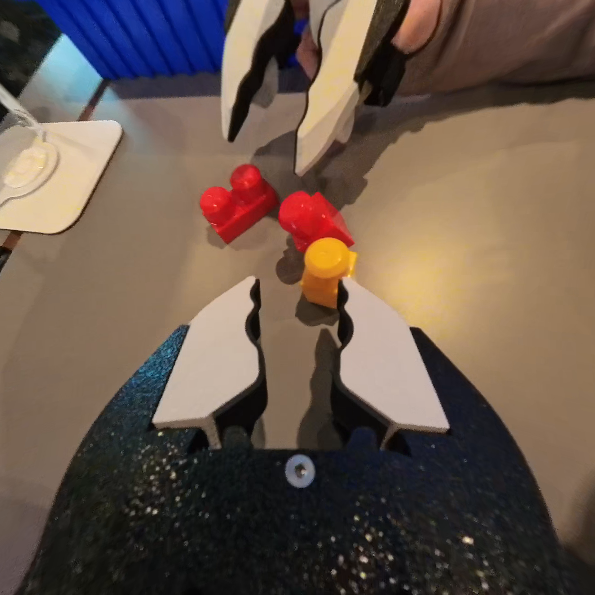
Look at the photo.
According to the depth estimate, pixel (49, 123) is 14 inches from the camera.
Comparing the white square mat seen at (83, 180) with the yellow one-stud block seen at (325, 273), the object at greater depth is the white square mat.
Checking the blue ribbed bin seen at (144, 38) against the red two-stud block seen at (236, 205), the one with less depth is the red two-stud block.
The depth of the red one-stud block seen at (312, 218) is 6 inches.
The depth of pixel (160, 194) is 11 inches.
